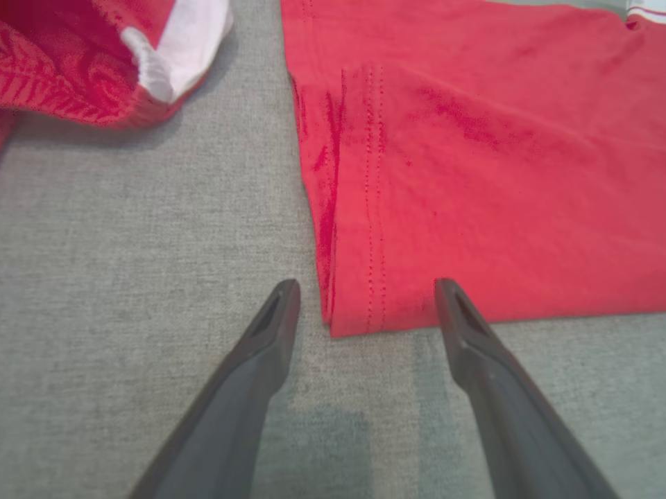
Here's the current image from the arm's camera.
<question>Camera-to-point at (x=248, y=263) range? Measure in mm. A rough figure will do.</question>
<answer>From the viewpoint of this photo, the point at (x=248, y=263) is 129 mm away.</answer>
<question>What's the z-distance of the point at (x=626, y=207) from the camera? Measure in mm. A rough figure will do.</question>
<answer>The distance from the camera to the point at (x=626, y=207) is 143 mm.</answer>
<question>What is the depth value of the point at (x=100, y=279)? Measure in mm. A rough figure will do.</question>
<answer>The distance between the camera and the point at (x=100, y=279) comes out to 125 mm.</answer>
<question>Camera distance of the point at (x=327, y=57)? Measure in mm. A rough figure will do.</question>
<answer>The camera is separated from the point at (x=327, y=57) by 176 mm.</answer>
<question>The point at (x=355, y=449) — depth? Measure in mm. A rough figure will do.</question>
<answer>The point at (x=355, y=449) appears at a camera distance of 107 mm.</answer>
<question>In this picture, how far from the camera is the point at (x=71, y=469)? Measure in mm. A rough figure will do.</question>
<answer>By my estimate, the point at (x=71, y=469) is 102 mm from the camera.</answer>
